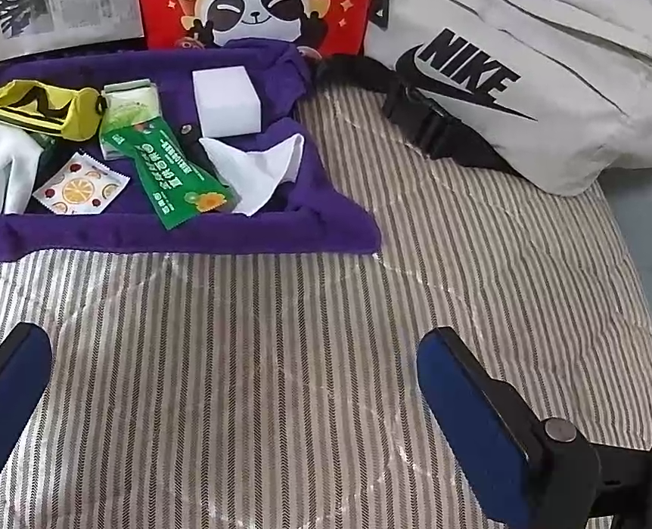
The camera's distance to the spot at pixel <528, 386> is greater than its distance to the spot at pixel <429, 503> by 49 mm.
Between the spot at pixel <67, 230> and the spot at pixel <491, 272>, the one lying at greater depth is the spot at pixel <491, 272>.
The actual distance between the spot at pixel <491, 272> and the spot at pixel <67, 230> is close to 327 mm.
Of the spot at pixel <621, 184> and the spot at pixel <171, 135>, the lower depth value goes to the spot at pixel <171, 135>.
